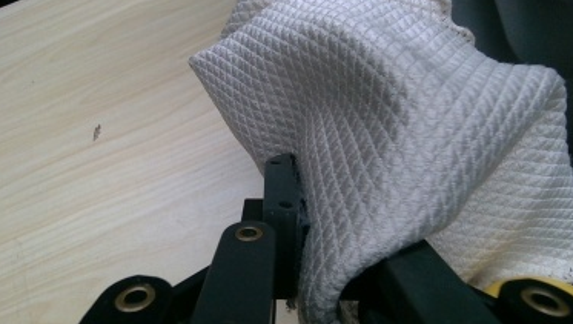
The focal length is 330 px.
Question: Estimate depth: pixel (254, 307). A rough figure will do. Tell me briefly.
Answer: Maybe 5 centimetres.

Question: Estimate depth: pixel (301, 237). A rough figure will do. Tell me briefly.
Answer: It's 8 centimetres away.

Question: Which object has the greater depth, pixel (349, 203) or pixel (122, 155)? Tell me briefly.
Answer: I'd go with pixel (122, 155).

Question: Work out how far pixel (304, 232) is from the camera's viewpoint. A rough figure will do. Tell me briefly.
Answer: About 8 centimetres from the camera.

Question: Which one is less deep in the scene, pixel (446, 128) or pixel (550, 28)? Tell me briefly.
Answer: The nearer one is pixel (446, 128).

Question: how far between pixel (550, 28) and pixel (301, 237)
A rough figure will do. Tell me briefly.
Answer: I get 32 centimetres.

